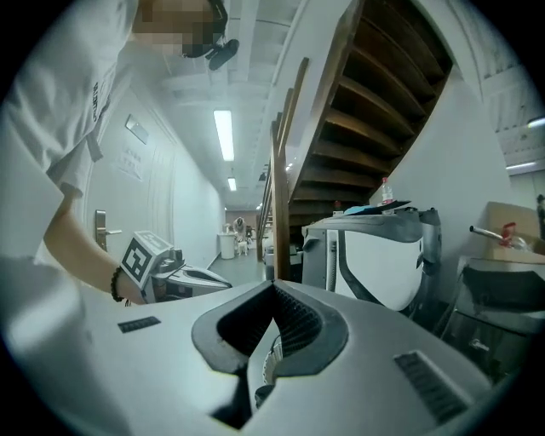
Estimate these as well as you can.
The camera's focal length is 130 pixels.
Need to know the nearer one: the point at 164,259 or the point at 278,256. The point at 164,259.
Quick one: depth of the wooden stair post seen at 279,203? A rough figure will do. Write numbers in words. One hundred thirty-nine centimetres.
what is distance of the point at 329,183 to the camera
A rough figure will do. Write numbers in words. One hundred thirty centimetres.
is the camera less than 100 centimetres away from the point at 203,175 No.
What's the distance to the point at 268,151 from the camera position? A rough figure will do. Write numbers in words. Two hundred forty centimetres.
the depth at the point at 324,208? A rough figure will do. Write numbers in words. One hundred sixty-seven centimetres.
